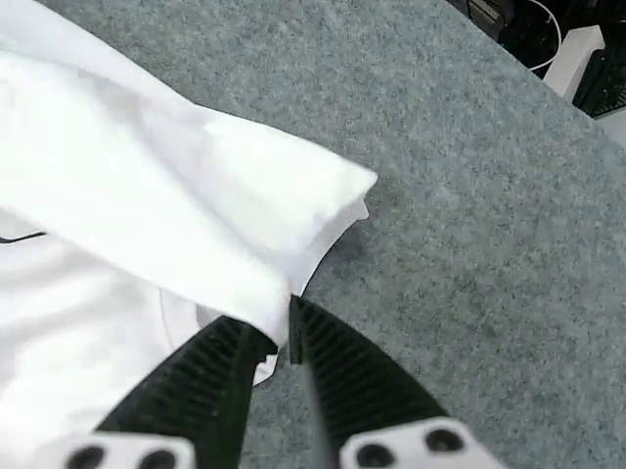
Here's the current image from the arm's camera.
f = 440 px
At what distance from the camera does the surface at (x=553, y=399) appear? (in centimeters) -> 27 centimeters
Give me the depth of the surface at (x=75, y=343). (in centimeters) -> 21 centimeters
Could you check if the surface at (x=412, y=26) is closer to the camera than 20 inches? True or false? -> true
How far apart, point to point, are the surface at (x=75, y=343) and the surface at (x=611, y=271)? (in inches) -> 12 inches
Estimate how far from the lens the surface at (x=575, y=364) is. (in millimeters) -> 276 millimeters
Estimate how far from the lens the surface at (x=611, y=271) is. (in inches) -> 11 inches
